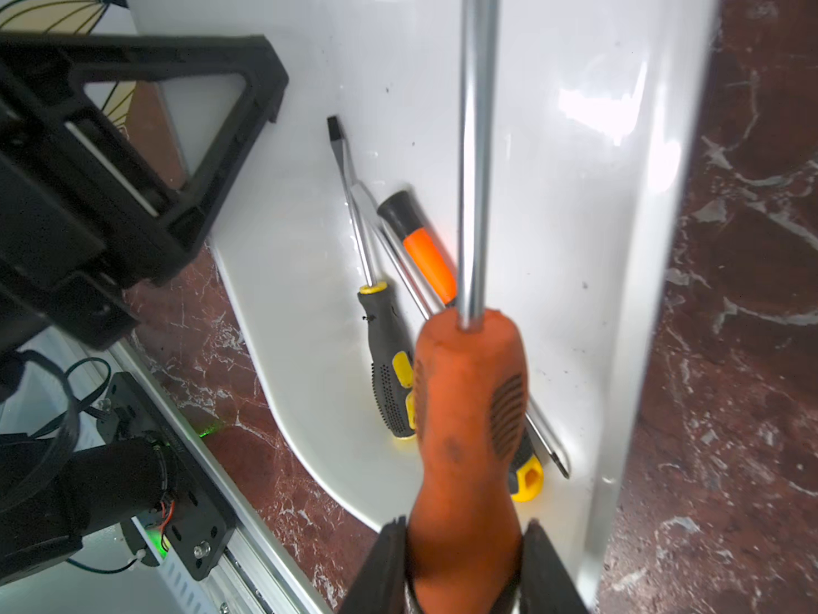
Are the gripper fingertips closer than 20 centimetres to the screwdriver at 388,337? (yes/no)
yes

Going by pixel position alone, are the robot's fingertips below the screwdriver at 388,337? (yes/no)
yes

